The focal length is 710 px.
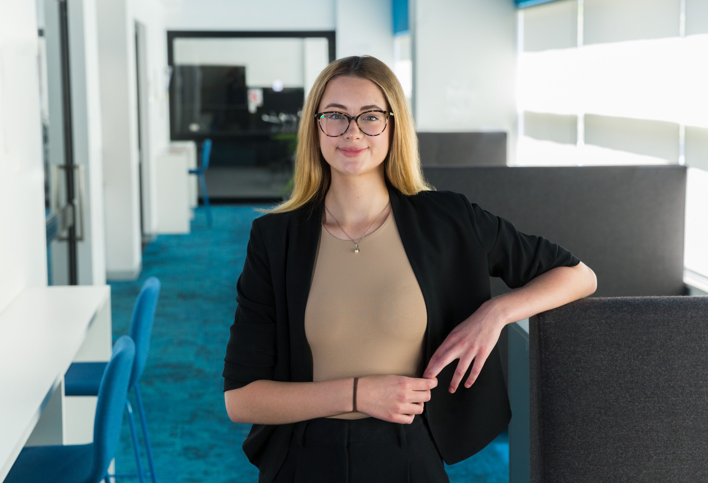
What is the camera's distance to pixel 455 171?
3070 mm

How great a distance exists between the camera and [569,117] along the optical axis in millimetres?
4852

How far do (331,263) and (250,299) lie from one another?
17 cm

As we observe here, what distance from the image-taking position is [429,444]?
1.36 meters

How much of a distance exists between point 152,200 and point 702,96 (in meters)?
6.24

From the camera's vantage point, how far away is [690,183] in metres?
3.19

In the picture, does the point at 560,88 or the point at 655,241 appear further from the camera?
the point at 560,88

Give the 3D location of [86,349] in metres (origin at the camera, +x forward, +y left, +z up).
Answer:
(3.00, 1.13, -0.46)

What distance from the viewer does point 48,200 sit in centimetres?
451

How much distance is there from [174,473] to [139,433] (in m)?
0.55

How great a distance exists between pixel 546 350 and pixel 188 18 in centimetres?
981

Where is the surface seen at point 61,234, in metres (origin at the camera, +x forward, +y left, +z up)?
(4.54, 1.87, 0.05)

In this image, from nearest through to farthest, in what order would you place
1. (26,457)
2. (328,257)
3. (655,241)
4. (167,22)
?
(328,257), (26,457), (655,241), (167,22)

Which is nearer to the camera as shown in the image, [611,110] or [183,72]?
[611,110]

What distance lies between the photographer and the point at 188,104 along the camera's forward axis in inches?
411

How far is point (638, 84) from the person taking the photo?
375 cm

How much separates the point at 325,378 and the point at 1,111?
2049mm

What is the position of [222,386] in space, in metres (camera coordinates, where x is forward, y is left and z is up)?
(3.93, 0.73, -0.80)

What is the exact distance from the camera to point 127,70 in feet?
21.2

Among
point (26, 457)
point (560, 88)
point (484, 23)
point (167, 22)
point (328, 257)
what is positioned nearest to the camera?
point (328, 257)

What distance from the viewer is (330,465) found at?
1.29 m

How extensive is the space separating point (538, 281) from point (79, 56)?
4316mm

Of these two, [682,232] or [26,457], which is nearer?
[26,457]
